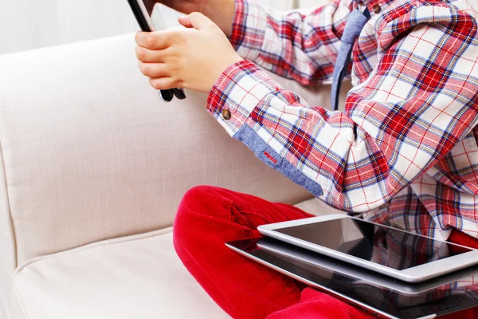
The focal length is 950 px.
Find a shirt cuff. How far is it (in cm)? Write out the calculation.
Location: (239, 94)
Opposite edges: (217, 120), (260, 68)
Apparent size = sqrt((260 - 217)^2 + (120 - 68)^2) = 67 px
Physical size: about 6.4 cm
Depth = focal length * physical size / apparent size = 950 * 6.4 / 67 = 90.7 cm
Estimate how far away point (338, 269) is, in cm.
81.6
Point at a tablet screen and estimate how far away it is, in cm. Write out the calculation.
Location: (374, 242)
Opposite edges: (276, 229), (468, 251)
Apparent size = sqrt((468 - 276)^2 + (251 - 229)^2) = 193 px
Physical size: about 17.7 cm
Depth = focal length * physical size / apparent size = 950 * 17.7 / 193 = 87.1 cm
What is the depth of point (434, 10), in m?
0.853
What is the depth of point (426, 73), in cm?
86.3
